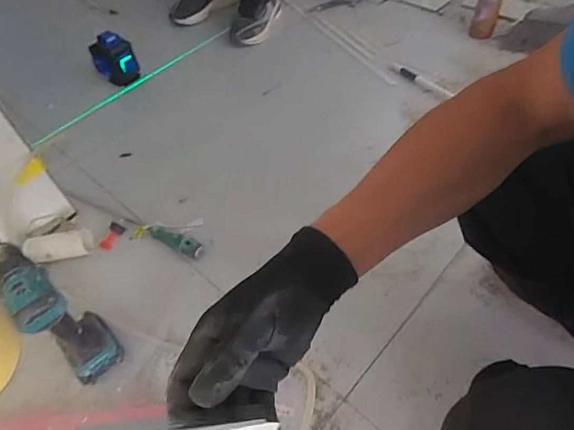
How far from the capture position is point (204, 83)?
1.024 metres

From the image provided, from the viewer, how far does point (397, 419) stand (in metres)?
0.595

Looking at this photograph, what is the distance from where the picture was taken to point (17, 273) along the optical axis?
1.673 feet

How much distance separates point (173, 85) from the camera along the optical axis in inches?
39.80

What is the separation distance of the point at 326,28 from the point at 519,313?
870 millimetres

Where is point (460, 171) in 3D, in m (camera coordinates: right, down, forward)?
(0.137, -0.034, 0.327)

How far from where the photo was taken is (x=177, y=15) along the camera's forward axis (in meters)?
1.107

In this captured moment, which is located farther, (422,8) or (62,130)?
(422,8)

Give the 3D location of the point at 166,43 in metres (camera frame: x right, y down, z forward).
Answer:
(-0.365, -0.520, 1.274)

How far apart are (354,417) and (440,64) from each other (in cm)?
88.7

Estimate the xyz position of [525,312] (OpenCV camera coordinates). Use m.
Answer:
(0.379, 0.155, 0.660)

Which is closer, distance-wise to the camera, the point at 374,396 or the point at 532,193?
the point at 532,193

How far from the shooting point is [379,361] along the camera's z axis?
25.45 inches

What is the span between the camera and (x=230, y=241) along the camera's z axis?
2.631 ft

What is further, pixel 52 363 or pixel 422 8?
pixel 422 8

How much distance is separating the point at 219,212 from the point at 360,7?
77.2 centimetres

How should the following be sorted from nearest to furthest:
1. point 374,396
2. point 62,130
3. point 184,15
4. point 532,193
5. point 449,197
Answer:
point 449,197
point 532,193
point 374,396
point 62,130
point 184,15

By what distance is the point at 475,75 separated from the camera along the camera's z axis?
1.028 meters

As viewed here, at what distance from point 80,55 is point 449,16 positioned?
1.055 metres

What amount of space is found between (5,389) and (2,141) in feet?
1.218

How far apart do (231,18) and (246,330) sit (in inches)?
40.53

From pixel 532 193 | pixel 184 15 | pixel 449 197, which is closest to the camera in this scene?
pixel 449 197

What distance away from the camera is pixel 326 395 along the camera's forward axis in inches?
24.55
